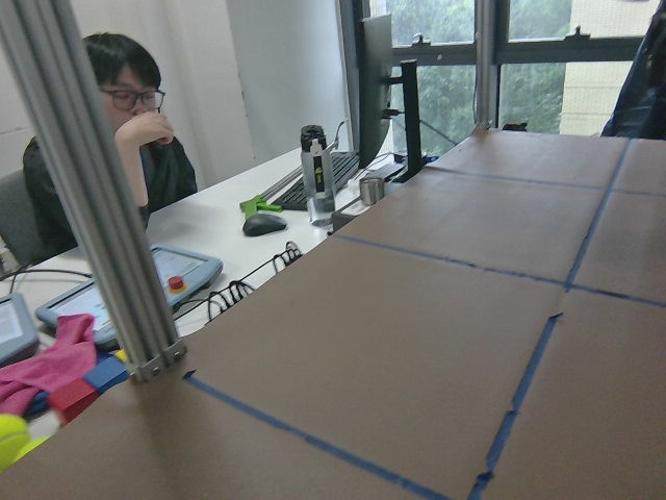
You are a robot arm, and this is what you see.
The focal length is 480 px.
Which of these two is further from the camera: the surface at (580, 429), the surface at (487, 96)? The surface at (487, 96) lies farther out.
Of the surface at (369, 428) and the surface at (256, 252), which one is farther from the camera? I think the surface at (256, 252).
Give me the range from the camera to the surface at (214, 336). I'd say 0.569 m.
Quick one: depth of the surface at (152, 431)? Its depth is about 0.471 m.
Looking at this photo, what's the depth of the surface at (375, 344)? Roughly 0.529 m from the viewpoint.
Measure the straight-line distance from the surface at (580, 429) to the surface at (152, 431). They're about 0.394 m apart.
